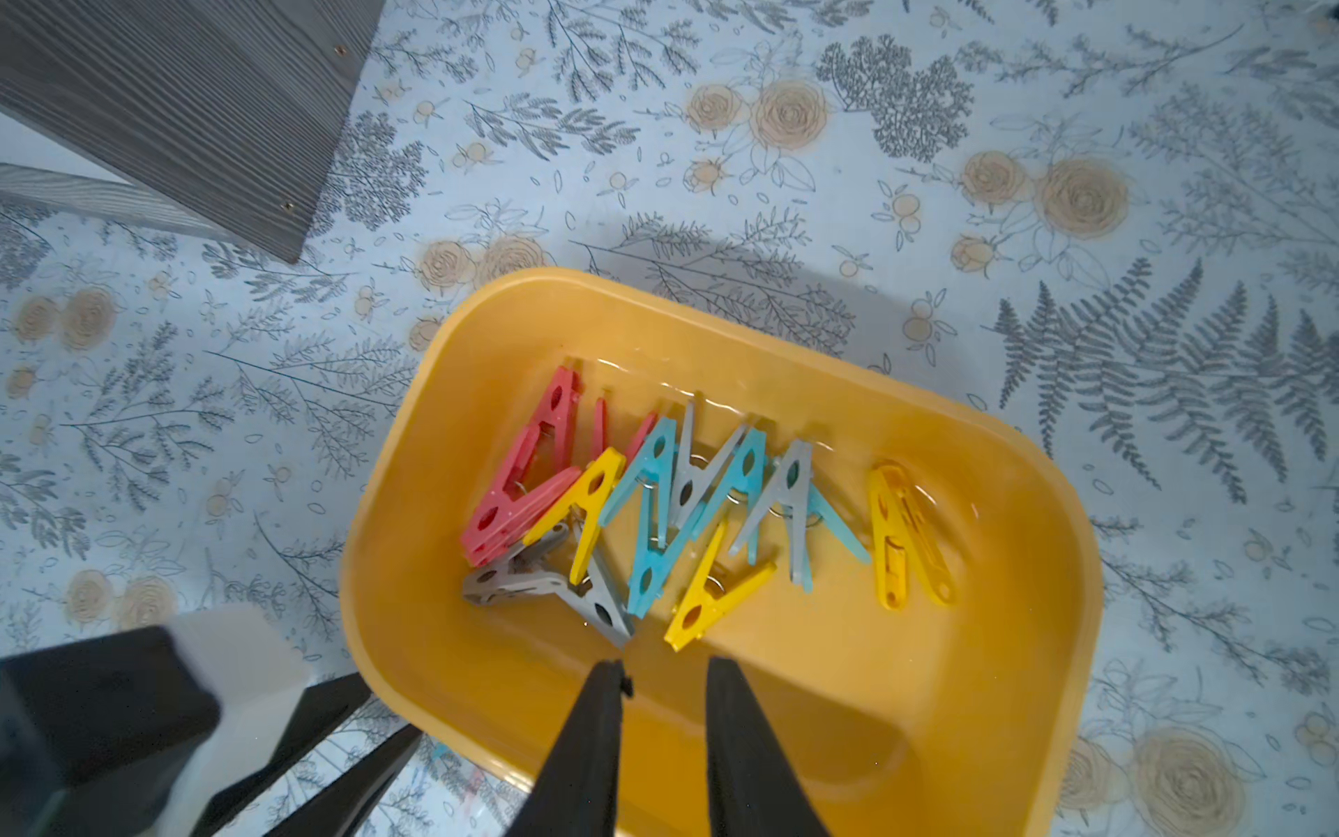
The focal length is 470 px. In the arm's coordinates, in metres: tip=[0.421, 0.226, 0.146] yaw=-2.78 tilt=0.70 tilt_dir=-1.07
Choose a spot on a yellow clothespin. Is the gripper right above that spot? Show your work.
Yellow clothespin: pixel (704, 608)
Where the gripper would land: (697, 606)
Gap right in the picture ≈ 0.003 m
Gap up in the picture ≈ -0.001 m
Picture right, in the arm's axes = (cos(yaw), sin(yaw)) = (cos(-2.78), sin(-2.78)) = (-0.935, -0.354)
Picture up, in the arm's axes = (-sin(yaw), cos(yaw)) = (0.354, -0.935)
Move = gap right · picture right + gap up · picture up = 0.003 · (-0.935, -0.354) + (-0.001) · (0.354, -0.935) = (-0.003, 0.000) m
Target = tip + move = (0.421, 0.226) + (-0.003, 0.000) = (0.418, 0.226) m
Length of the move = √((-0.003)² + 0.000²) = 0.003 m
Lined up (within 0.02 m)? 0.003 < 0.02, so yes
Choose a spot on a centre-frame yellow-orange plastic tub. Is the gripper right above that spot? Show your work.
Centre-frame yellow-orange plastic tub: pixel (923, 704)
Where the gripper would land: (697, 606)
Gap right in the picture ≈ 0.095 m
Gap up in the picture ≈ -0.037 m
Picture right, in the arm's axes = (cos(yaw), sin(yaw)) = (cos(-2.78), sin(-2.78)) = (-0.935, -0.354)
Picture up, in the arm's axes = (-sin(yaw), cos(yaw)) = (0.354, -0.935)
Move = gap right · picture right + gap up · picture up = 0.095 · (-0.935, -0.354) + (-0.037) · (0.354, -0.935) = (-0.102, 0.001) m
Target = tip + move = (0.421, 0.226) + (-0.102, 0.001) = (0.319, 0.227) m
Length of the move = √((-0.102)² + 0.001²) = 0.102 m
Lined up (within 0.02 m)? 0.102 ≥ 0.02, so no
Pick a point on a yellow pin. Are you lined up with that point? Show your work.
Yellow pin: pixel (904, 538)
Where the gripper would land: (697, 606)
Gap right in the picture ≈ 0.088 m
Gap up in the picture ≈ 0.027 m
Picture right, in the arm's axes = (cos(yaw), sin(yaw)) = (cos(-2.78), sin(-2.78)) = (-0.935, -0.354)
Picture up, in the arm's axes = (-sin(yaw), cos(yaw)) = (0.354, -0.935)
Move = gap right · picture right + gap up · picture up = 0.088 · (-0.935, -0.354) + 0.027 · (0.354, -0.935) = (-0.073, -0.056) m
Target = tip + move = (0.421, 0.226) + (-0.073, -0.056) = (0.348, 0.170) m
Length of the move = √((-0.073)² + (-0.056)²) = 0.092 m
Lined up (within 0.02 m)? 0.092 ≥ 0.02, so no
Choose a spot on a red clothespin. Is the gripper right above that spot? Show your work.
Red clothespin: pixel (509, 510)
Where the gripper would land: (697, 606)
Gap right in the picture ≈ -0.084 m
Gap up in the picture ≈ 0.038 m
Picture right, in the arm's axes = (cos(yaw), sin(yaw)) = (cos(-2.78), sin(-2.78)) = (-0.935, -0.354)
Picture up, in the arm's axes = (-sin(yaw), cos(yaw)) = (0.354, -0.935)
Move = gap right · picture right + gap up · picture up = -0.084 · (-0.935, -0.354) + 0.038 · (0.354, -0.935) = (0.092, -0.006) m
Target = tip + move = (0.421, 0.226) + (0.092, -0.006) = (0.513, 0.220) m
Length of the move = √(0.092² + (-0.006)²) = 0.092 m
Lined up (within 0.02 m)? 0.092 ≥ 0.02, so no
